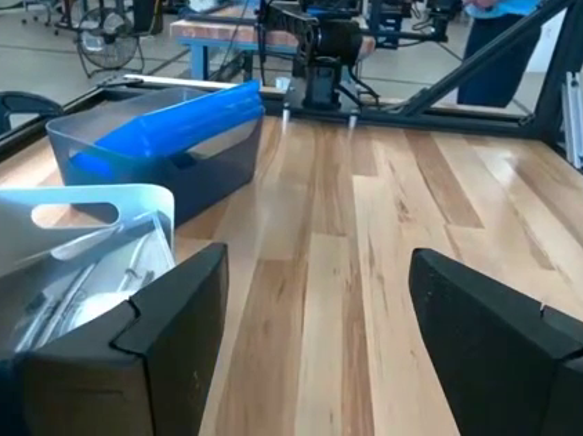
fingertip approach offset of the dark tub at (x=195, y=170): 31.5 centimetres.
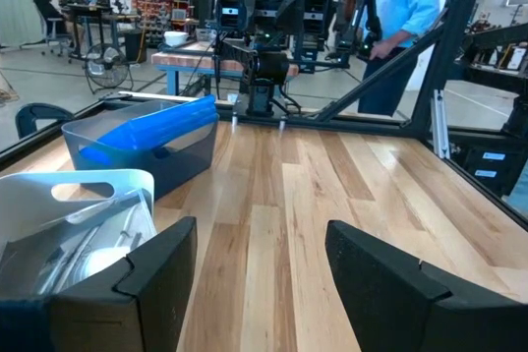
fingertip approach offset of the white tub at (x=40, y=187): 18.5 centimetres.
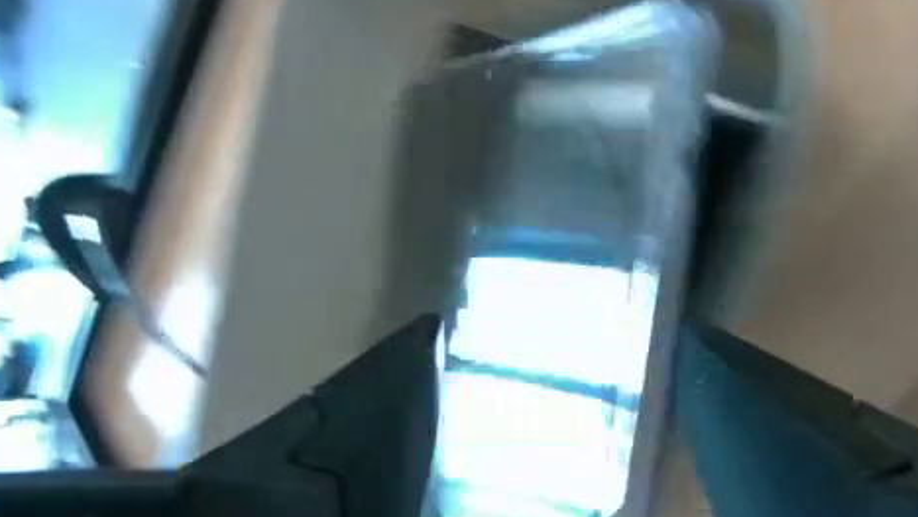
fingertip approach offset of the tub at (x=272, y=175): 9.6 centimetres.
